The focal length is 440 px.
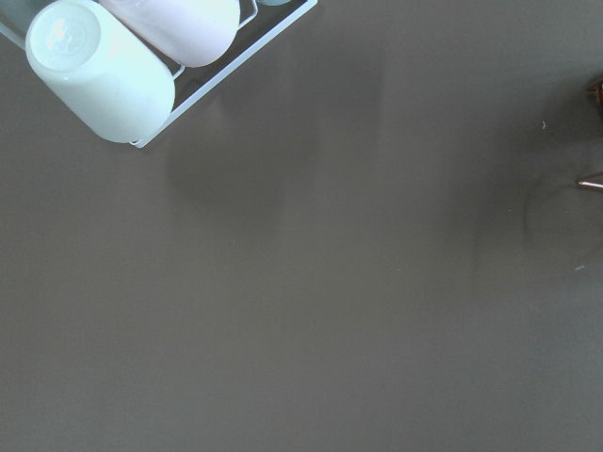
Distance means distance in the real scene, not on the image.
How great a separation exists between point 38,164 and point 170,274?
16.8cm

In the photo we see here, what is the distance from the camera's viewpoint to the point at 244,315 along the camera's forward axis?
16.08 inches

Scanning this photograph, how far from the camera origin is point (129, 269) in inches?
16.30

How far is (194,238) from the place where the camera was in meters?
0.414

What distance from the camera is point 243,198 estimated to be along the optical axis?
1.363 feet

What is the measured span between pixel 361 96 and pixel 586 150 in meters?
0.217

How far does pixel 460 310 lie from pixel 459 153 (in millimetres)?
147

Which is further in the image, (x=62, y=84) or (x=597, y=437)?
(x=597, y=437)

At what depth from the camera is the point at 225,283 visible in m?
0.411

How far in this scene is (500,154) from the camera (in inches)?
16.19

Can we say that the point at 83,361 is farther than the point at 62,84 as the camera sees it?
Yes

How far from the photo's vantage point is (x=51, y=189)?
16.56 inches

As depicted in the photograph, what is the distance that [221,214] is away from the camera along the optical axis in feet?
1.362

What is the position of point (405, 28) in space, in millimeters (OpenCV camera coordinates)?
(100, -192, 421)

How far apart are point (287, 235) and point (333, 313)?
0.083 m

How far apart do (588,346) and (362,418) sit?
217 mm

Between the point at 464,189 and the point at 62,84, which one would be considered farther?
the point at 464,189

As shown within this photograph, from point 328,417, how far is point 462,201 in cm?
23.4

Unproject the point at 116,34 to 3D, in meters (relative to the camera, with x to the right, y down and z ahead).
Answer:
(-0.113, -0.119, 0.267)

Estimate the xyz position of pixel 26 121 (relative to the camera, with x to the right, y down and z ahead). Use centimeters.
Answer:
(-26.8, -10.5, 42.5)

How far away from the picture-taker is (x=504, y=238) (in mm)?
406
